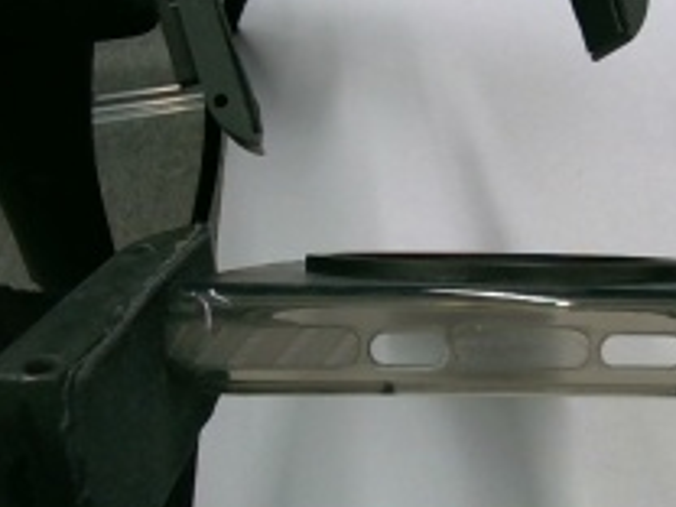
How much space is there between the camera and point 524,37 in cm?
34.6

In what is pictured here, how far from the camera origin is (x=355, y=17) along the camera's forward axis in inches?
14.91

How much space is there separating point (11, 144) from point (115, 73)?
1161mm

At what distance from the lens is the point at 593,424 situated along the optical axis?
20.7 centimetres

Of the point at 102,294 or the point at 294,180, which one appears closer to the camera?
the point at 102,294

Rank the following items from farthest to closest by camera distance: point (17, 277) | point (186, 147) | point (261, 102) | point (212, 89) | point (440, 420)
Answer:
point (186, 147), point (17, 277), point (261, 102), point (440, 420), point (212, 89)

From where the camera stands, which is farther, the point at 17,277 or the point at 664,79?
the point at 17,277

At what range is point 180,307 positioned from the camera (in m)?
0.08

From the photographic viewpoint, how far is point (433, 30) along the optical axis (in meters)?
0.36

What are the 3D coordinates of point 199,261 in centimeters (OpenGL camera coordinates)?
(-1.7, -0.1, -9.4)

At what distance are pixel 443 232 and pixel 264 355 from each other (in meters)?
0.20

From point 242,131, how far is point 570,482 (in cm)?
13.3

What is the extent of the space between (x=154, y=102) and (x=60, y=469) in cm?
145.1

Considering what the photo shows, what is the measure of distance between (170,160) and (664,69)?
3.642ft

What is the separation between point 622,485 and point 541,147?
0.15 m

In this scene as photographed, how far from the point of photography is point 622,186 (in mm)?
270

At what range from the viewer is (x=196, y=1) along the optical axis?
0.15m

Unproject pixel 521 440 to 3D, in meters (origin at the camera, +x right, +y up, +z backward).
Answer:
(0.055, -0.056, -0.209)

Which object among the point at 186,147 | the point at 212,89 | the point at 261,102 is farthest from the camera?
the point at 186,147

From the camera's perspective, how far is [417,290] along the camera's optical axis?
2.99 inches

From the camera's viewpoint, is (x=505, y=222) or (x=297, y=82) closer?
(x=505, y=222)

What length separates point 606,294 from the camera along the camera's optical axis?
0.07m

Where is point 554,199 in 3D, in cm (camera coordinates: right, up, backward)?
(8.6, 2.1, -27.0)
